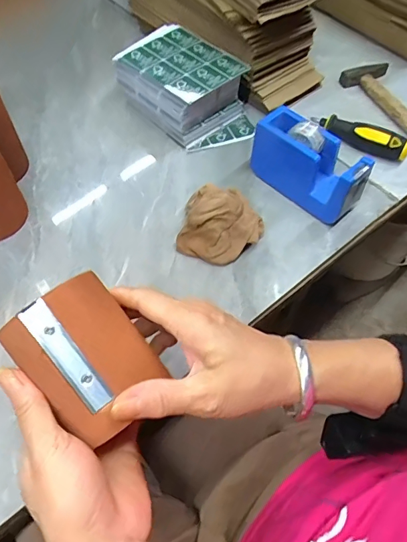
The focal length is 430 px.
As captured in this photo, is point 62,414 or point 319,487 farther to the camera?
point 319,487

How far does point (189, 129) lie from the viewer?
542 mm

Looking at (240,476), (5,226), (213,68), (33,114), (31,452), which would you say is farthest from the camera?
(33,114)

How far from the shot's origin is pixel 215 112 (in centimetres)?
55.9

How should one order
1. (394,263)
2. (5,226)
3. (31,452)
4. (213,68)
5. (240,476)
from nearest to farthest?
(31,452)
(240,476)
(5,226)
(213,68)
(394,263)

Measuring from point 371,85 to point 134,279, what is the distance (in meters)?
0.437

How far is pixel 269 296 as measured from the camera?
439 mm

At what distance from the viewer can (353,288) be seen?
1.194 meters

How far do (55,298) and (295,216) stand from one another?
1.048ft

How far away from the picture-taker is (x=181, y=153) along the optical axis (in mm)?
555

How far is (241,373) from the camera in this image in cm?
27.8

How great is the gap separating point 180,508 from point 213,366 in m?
0.244

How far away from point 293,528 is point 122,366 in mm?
180

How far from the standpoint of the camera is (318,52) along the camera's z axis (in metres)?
0.650

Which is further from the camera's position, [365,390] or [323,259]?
[323,259]

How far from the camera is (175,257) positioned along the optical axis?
472mm

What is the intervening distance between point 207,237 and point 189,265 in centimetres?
3.8

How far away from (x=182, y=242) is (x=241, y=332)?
194 millimetres

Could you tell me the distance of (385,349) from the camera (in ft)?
1.030

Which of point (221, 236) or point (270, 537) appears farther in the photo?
point (221, 236)

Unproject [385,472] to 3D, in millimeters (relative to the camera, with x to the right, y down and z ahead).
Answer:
(142, 157, 334)

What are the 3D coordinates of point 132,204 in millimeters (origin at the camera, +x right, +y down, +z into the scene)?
(-84, -79, 511)

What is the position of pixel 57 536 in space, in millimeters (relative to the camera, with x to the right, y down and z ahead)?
(-83, 151, 244)
